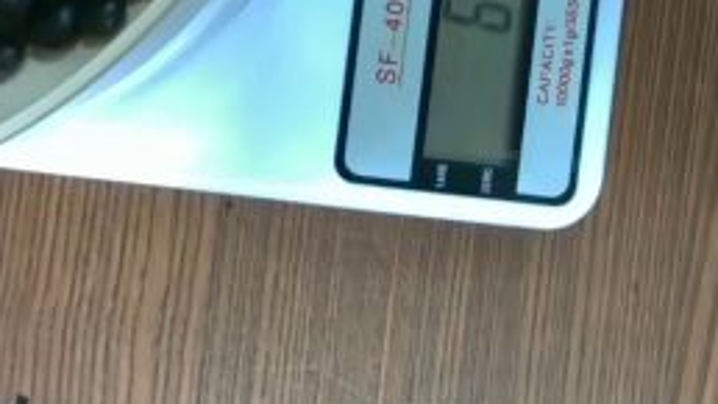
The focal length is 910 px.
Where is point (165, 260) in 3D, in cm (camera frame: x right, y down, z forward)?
(-4.6, 1.4, 22.9)

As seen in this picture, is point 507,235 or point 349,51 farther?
point 507,235

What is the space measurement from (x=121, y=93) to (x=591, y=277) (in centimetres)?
11.8

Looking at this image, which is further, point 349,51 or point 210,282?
point 210,282

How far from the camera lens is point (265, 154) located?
20.2 centimetres

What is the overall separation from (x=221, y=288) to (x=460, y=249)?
5.9 centimetres

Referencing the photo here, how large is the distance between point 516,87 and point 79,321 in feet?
0.393

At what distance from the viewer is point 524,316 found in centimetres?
22.2

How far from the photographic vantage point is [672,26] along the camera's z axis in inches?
8.42

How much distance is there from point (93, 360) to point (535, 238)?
11.2 cm

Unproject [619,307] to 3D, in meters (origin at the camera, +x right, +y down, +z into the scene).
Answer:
(0.065, 0.026, 0.220)

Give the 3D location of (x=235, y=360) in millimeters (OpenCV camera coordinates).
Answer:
(-29, 38, 229)

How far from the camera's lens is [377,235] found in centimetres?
22.4

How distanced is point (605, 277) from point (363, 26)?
0.280 ft

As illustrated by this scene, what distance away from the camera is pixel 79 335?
0.760 feet

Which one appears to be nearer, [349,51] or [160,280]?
[349,51]

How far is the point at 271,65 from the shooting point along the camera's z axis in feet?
0.658

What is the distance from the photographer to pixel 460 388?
8.84 inches

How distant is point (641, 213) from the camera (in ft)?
0.715

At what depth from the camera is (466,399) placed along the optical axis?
22.5cm

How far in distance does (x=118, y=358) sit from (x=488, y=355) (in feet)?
0.295
